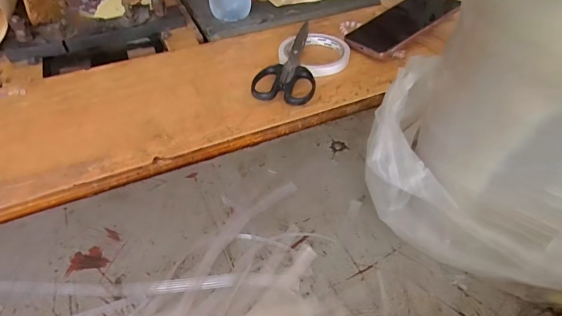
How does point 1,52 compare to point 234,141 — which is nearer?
point 234,141

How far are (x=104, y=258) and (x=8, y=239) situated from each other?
0.302ft

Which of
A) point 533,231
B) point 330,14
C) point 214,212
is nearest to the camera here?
point 533,231

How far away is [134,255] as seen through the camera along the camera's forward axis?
31.2cm

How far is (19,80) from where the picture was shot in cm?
48.7

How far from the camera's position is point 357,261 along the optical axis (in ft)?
0.999

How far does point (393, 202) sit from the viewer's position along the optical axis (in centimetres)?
31.7

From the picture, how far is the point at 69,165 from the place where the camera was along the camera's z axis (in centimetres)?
37.0

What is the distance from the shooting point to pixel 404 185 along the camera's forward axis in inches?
11.18

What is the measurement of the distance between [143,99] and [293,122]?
0.182 m

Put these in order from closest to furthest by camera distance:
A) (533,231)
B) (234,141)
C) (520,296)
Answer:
(533,231) → (520,296) → (234,141)

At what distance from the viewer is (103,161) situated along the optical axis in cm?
37.4

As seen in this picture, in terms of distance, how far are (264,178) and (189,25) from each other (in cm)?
33.6

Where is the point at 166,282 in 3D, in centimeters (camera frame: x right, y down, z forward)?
(-8.9, 9.7, 29.0)

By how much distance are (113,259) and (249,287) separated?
12.0 cm

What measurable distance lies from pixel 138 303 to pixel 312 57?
0.375m

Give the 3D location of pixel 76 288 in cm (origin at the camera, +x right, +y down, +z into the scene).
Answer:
(-16.2, 10.3, 29.4)

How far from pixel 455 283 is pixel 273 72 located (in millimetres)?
299

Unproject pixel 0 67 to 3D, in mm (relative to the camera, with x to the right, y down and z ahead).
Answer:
(-381, -123, 504)

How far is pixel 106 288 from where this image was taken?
0.291 meters

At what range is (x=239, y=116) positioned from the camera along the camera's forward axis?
0.422 meters

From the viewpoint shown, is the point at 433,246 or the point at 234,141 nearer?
the point at 433,246

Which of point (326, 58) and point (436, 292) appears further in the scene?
point (326, 58)
